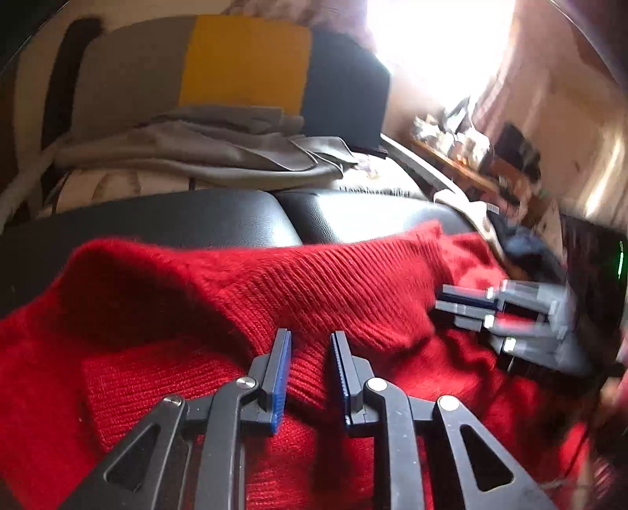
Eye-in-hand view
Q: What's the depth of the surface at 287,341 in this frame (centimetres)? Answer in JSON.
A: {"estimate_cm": 10.5}
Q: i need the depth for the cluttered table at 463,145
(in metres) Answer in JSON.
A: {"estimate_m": 1.003}
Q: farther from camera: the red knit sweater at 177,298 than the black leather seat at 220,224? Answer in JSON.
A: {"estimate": false}
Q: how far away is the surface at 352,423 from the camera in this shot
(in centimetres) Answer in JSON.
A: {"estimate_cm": 6.5}
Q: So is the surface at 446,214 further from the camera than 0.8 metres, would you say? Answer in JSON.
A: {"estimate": false}
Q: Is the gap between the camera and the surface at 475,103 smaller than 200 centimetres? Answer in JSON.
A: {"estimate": true}
